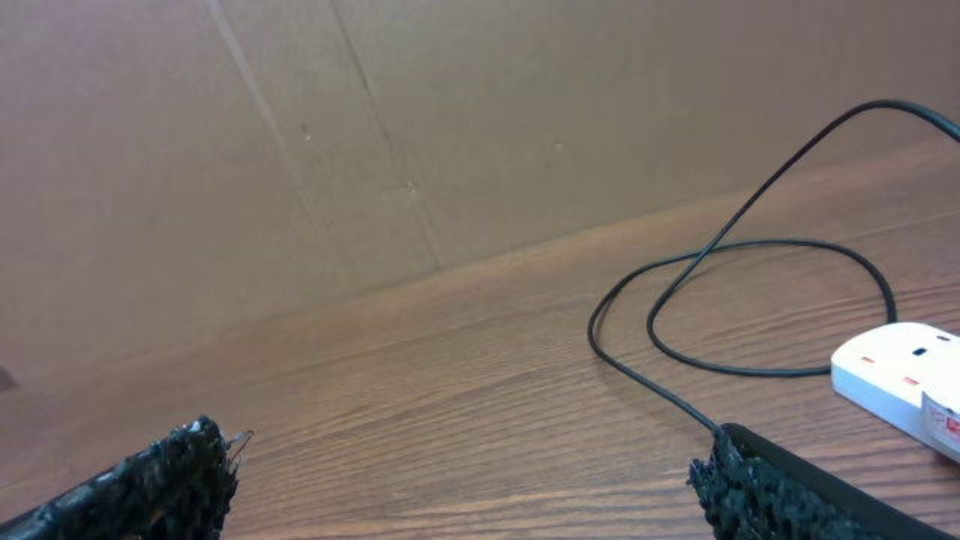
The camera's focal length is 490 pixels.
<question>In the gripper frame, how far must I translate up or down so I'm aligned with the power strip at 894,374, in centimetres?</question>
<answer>It's 9.0 cm down in the gripper's frame.</answer>
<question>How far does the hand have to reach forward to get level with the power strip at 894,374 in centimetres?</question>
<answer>14.4 cm or so.</answer>
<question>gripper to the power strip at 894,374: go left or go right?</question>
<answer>From what I can see, right.</answer>
